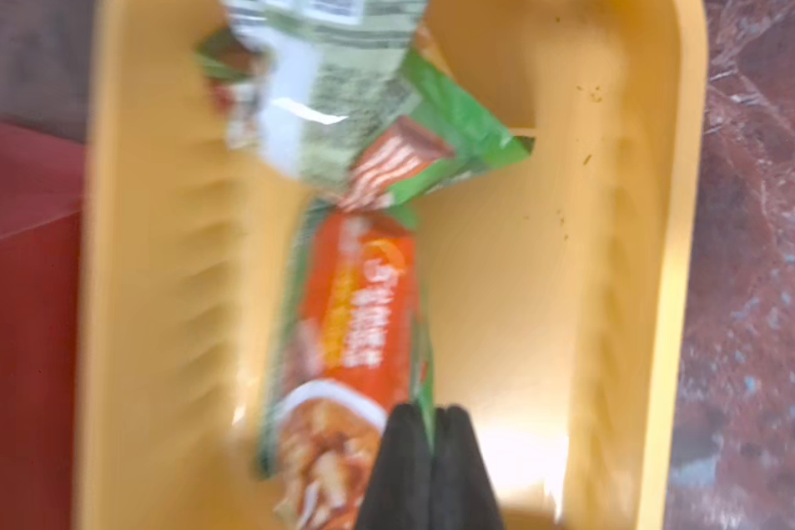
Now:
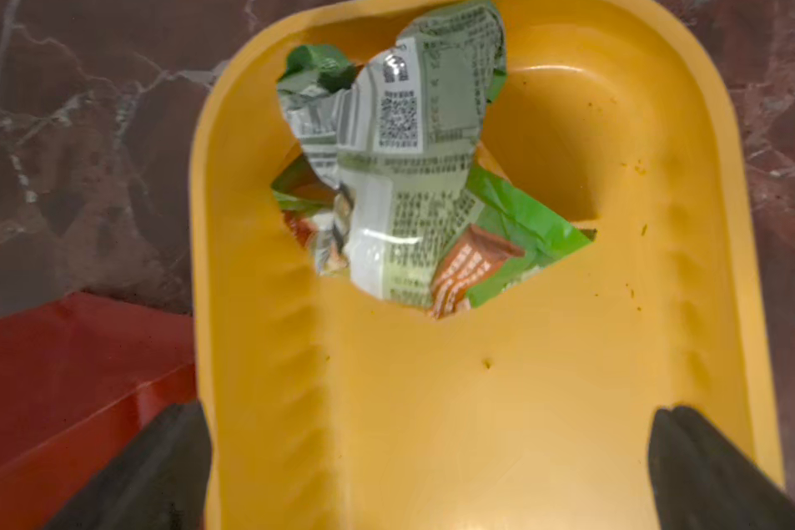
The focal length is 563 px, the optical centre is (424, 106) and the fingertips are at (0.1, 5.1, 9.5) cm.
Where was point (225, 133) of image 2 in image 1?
out of view
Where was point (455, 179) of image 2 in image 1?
[388, 57]
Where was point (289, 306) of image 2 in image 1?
[206, 176]
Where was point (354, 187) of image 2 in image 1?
[277, 50]
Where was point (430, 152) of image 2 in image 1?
[366, 25]
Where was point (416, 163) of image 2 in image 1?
[349, 34]
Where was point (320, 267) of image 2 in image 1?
[238, 138]
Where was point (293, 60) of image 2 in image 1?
out of view
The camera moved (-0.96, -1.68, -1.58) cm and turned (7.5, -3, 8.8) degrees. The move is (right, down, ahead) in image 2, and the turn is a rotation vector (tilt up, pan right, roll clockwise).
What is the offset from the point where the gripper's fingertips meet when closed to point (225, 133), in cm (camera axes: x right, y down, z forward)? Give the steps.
Match in image 1: out of view, so can't triangulate
Estimated depth ≈ 18.9 cm
Right of the camera = (x - centre x) · depth / focal length = (225 - 424) · 18.9 / 563 = -6.7 cm
Down from the camera = (y - centre y) · depth / focal length = (133 - 106) · 18.9 / 563 = 0.9 cm
From the fingertips = (right, down, depth) - fingertips = (-6.7, 0.9, 18.9) - (0.1, 5.1, 9.5) = (-6.8, -4.2, 9.4) cm
Would closing now pinch that exact spot? no
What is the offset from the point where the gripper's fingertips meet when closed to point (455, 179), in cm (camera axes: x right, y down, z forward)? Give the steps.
Match in image 1: (388, 57)
Lens distortion: small, but non-square pixels can throw off triangulation
Estimated depth ≈ 14.8 cm
Right of the camera = (x - centre x) · depth / focal length = (455 - 424) · 14.8 / 563 = 0.8 cm
Down from the camera = (y - centre y) · depth / focal length = (179 - 106) · 14.8 / 563 = 1.9 cm
From the fingertips = (right, down, depth) - fingertips = (0.8, 1.9, 14.8) - (0.1, 5.1, 9.5) = (0.7, -3.2, 5.3) cm
Would closing now pinch that exact spot? no
